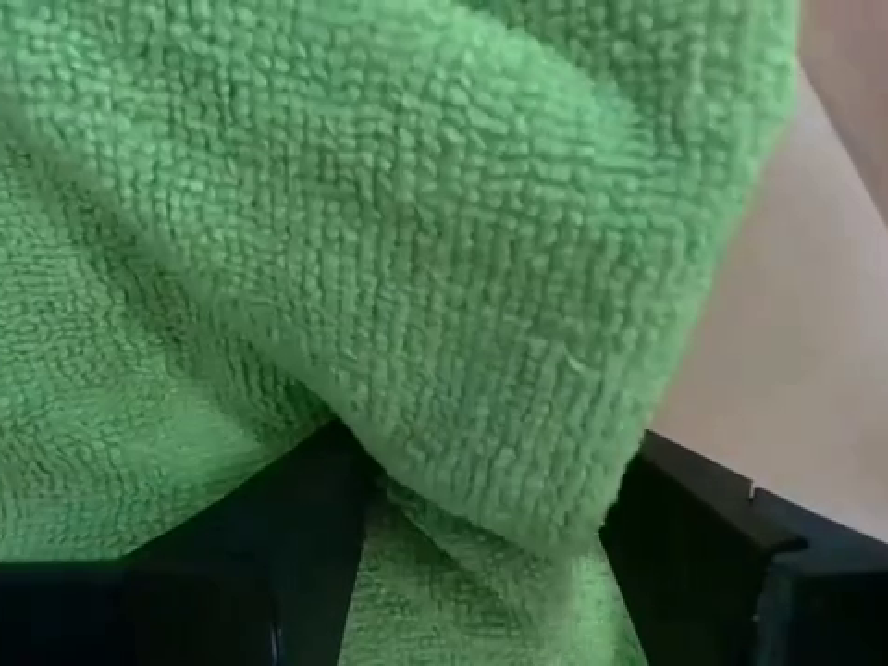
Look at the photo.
In the gripper's frame, the green towel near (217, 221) sits relative to its pointing line, up or down, at 0.04 m up.
Relative to the end effector, the green towel falls on the left.
